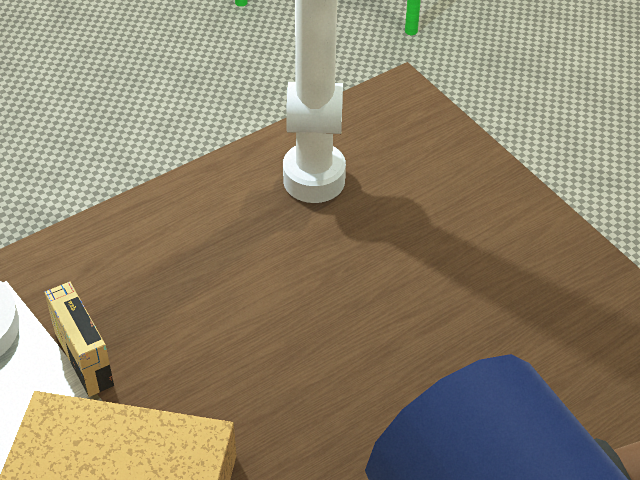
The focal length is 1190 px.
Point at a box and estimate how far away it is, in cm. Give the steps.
Location: (79, 339)
Edge pixels: (53, 288), (106, 388)
Apparent size = sqrt((106 - 53)^2 + (388 - 288)^2) = 113 px
Real size ≈ 11.0 cm
Depth = focal length * real size / apparent size = 1190 * 11.0 / 113 = 115.8 cm
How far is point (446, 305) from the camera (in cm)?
123.3
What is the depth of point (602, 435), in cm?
113.1
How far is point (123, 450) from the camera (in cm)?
104.5
